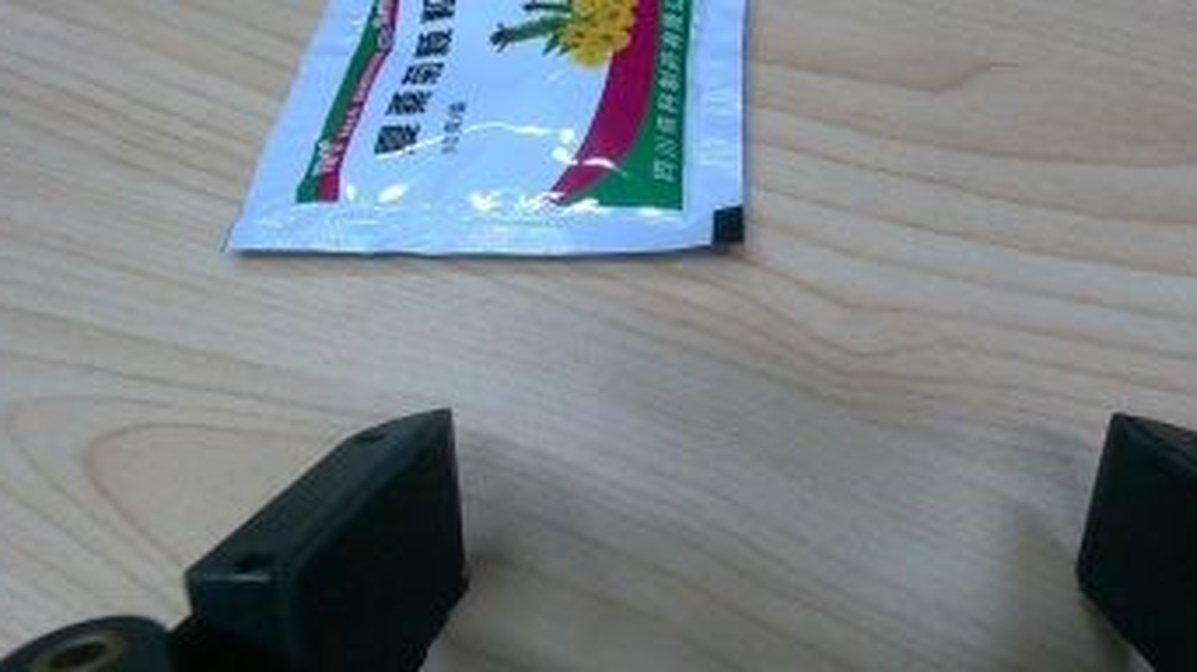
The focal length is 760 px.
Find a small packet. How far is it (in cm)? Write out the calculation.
Location: (502, 127)
Endpoints: (278, 127), (740, 127)
Apparent size = 740 - 278 = 462 px
True size ≈ 8.3 cm
Depth = focal length × true size / apparent size = 760 × 8.3 / 462 = 13.7 cm
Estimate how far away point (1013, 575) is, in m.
0.104
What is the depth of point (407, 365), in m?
0.118
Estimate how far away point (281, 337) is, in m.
0.120
